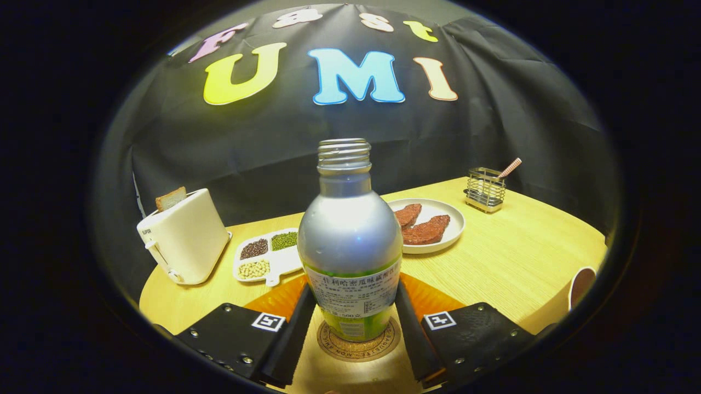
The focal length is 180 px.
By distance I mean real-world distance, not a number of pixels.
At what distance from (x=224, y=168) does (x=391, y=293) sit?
0.556 m

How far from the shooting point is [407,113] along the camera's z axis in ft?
1.798

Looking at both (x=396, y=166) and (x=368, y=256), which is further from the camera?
(x=396, y=166)

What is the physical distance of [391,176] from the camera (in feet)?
1.992

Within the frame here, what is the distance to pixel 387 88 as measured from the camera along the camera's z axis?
1.635 feet

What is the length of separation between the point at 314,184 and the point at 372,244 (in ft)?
1.546

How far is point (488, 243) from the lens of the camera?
24.3 cm

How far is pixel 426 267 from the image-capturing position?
0.746ft

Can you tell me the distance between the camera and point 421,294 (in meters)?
0.099

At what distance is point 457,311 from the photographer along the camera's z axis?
0.066 metres

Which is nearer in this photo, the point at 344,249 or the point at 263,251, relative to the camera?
the point at 344,249

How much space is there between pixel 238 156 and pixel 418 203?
512mm

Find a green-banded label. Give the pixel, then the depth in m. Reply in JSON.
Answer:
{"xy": [354, 290], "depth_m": 0.088}

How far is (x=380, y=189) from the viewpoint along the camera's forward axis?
607mm

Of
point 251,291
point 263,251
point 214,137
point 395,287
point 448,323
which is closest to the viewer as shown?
point 448,323

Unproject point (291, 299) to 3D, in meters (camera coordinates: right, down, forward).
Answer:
(-0.042, 0.070, 0.095)

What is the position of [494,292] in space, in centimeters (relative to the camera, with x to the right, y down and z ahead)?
(18.0, 13.1, 15.1)

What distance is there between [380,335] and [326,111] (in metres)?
0.587
